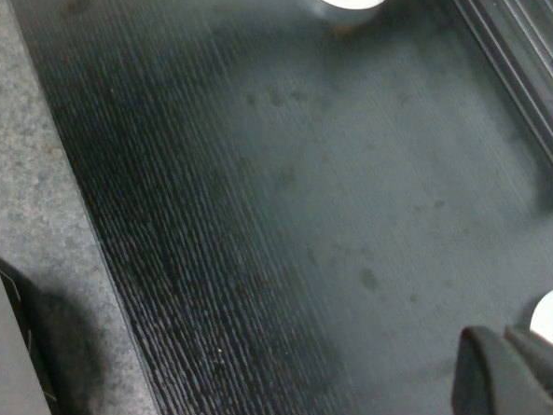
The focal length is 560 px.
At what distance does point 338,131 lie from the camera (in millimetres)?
409

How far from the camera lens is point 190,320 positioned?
329mm

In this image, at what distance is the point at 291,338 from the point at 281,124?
0.486 ft

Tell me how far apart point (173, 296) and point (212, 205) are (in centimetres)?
6.3

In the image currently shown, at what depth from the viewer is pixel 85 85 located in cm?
36.6

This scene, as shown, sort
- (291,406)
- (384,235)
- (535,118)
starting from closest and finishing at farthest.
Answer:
(291,406), (384,235), (535,118)

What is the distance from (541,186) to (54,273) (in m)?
0.929

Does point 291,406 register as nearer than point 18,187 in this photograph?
Yes

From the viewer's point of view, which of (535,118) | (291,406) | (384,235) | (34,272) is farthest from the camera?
(34,272)

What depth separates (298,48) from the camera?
0.425 m

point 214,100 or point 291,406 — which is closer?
point 291,406

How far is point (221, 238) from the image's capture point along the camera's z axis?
35.3cm

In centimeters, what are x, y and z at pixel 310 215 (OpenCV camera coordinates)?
(2.2, 0.6, 37.7)

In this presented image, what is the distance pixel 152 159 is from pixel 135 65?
2.72 inches

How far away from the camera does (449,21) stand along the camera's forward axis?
0.479m

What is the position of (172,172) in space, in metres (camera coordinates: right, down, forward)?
(-0.066, -0.022, 0.360)

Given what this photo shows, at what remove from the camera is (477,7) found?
485 millimetres

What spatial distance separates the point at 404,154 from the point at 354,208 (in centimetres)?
6.3

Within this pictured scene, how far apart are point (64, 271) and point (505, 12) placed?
3.009ft

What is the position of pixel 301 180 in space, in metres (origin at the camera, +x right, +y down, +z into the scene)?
(0.017, -0.018, 0.385)

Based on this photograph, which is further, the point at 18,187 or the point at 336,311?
the point at 18,187

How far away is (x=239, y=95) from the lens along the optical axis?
0.396 metres

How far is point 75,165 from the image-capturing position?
345mm
